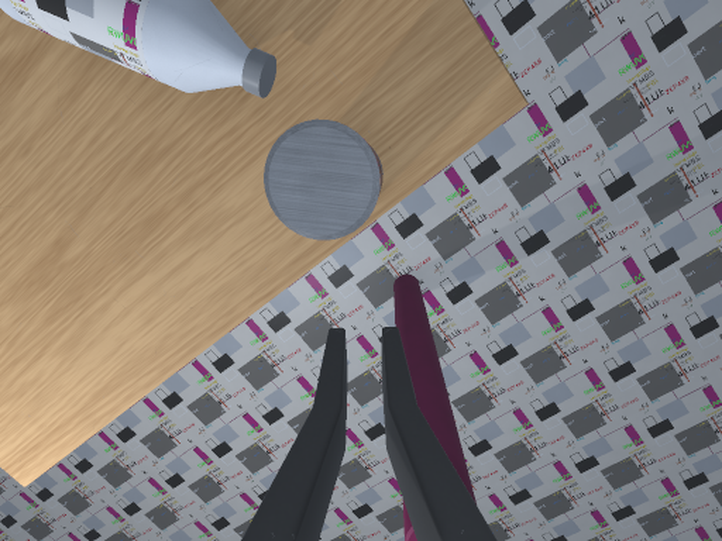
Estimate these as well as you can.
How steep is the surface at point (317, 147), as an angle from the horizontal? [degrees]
0 degrees
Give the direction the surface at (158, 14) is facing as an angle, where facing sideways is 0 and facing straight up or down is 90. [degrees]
79 degrees
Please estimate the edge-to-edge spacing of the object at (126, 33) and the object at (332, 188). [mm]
49 mm
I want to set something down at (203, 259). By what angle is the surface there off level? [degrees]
0 degrees
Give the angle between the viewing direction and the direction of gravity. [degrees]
17 degrees
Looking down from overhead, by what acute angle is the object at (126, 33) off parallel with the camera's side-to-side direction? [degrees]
22 degrees
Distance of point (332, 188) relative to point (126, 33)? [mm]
182 mm
